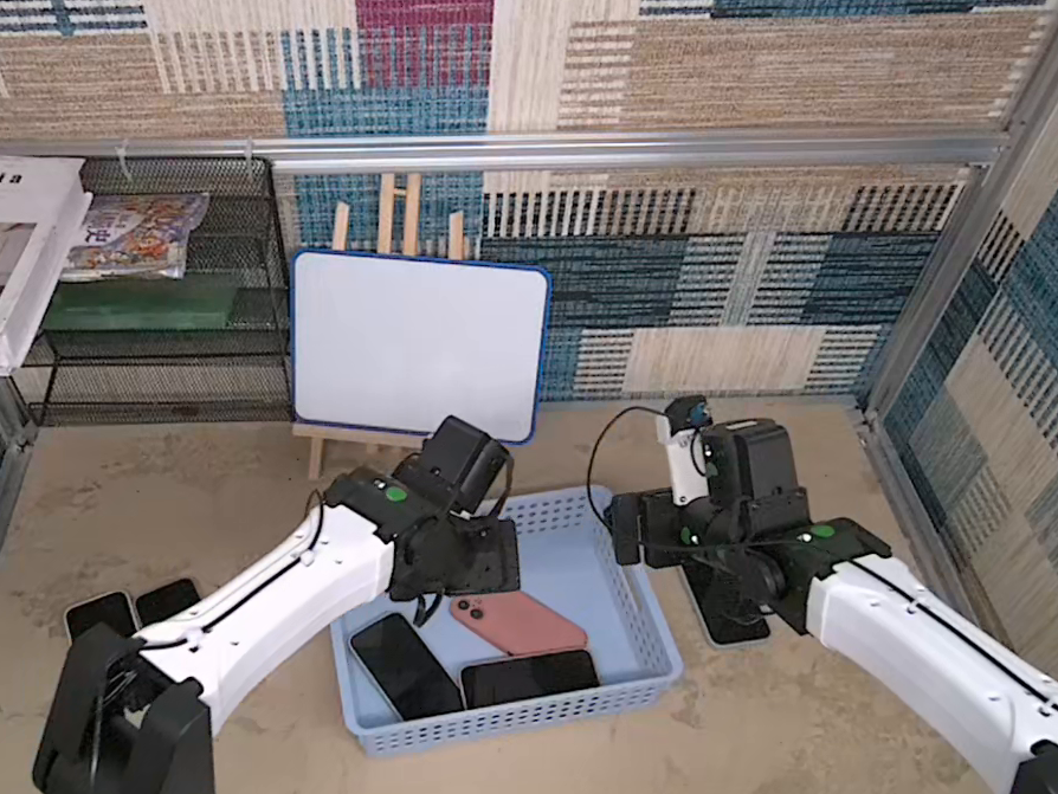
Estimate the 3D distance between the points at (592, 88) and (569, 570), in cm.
52.6
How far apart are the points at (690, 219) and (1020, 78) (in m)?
0.343
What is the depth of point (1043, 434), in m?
0.948
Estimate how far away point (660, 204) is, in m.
1.039
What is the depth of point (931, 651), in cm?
52.9
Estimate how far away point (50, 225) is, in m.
0.804
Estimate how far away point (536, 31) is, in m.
0.876
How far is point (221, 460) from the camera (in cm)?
117.8
